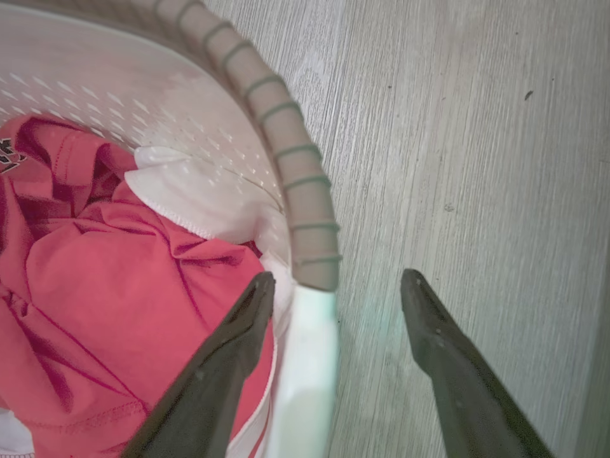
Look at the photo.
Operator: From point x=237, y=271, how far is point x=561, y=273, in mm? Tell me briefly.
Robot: The distance from point x=237, y=271 to point x=561, y=273 is 199 mm.
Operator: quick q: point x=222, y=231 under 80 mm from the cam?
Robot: No.
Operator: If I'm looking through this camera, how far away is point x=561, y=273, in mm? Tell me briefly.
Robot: Looking through the camera, point x=561, y=273 is about 180 mm away.
